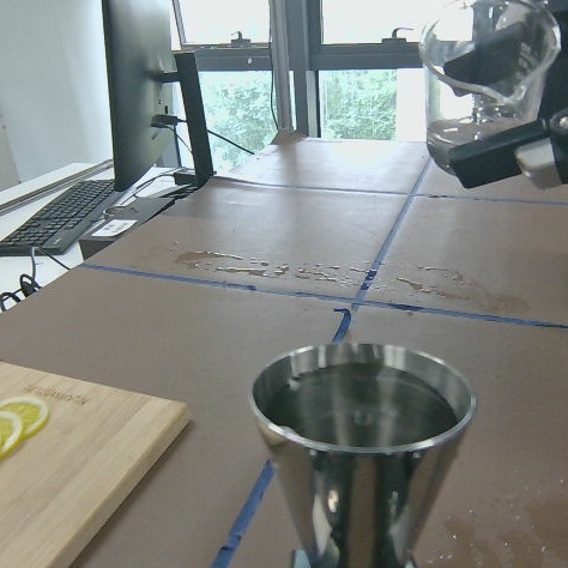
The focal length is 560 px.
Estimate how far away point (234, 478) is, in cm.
41.9
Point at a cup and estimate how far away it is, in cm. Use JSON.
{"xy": [491, 46], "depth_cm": 21.2}
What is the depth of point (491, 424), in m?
0.460
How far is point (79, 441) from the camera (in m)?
0.434
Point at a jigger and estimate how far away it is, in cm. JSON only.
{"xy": [363, 423], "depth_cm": 18.2}
